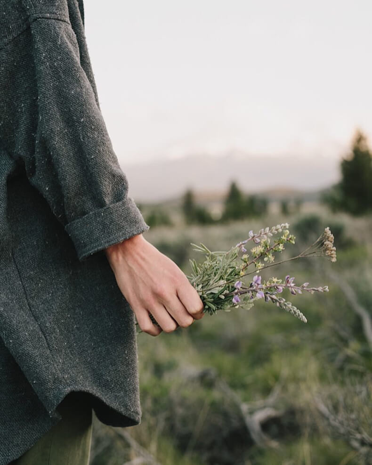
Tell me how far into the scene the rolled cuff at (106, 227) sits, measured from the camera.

4.2 feet

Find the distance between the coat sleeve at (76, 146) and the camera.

4.2 feet

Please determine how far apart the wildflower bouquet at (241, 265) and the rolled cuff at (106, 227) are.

0.9 feet

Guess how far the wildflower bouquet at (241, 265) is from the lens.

4.6 feet

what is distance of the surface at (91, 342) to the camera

4.3 feet

